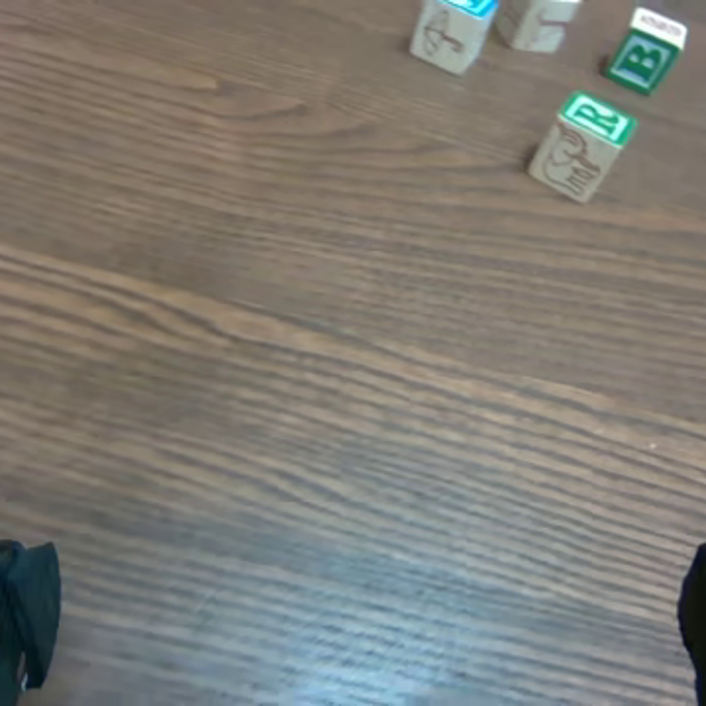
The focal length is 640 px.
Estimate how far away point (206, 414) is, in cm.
17.8
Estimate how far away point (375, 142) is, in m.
0.274
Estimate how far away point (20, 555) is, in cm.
9.1
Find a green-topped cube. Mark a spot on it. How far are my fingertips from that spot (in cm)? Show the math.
Where the fingertips would meet: pixel (337, 581), depth ≈ 9.5 cm
Green-topped cube: pixel (652, 46), depth ≈ 34.1 cm
Forward = object depth - fingertip depth = 34.1 - 9.5 = 24.6 cm
Right of the fingertips ≈ 16.7 cm
Down from the fingertips ≈ -20.1 cm
Straight-line distance = sqrt(forward^2 + right^2 + down^2) = sqrt(24.6^2 + 16.7^2 + (-20.1)^2) = 35.9 cm
